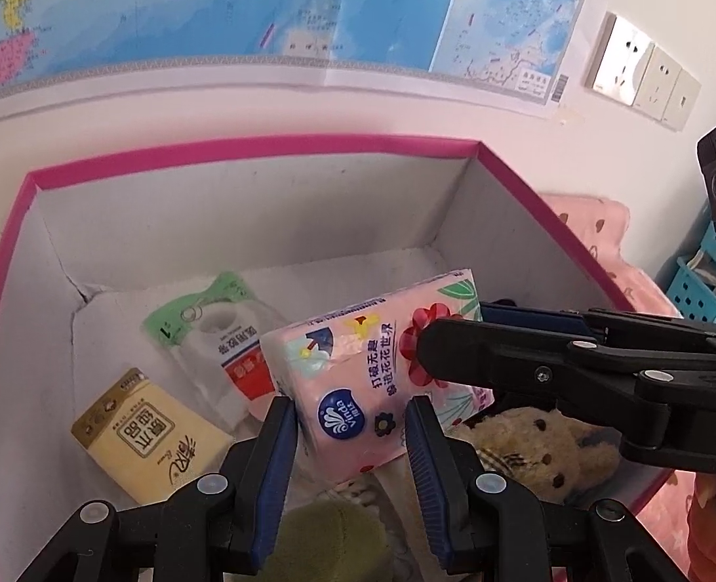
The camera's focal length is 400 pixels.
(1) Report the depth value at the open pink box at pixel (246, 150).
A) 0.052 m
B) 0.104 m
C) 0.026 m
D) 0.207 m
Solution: D
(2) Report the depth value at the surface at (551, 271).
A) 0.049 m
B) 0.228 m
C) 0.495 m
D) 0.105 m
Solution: B
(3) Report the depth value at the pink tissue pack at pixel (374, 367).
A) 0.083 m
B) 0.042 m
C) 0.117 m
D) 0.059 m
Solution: C
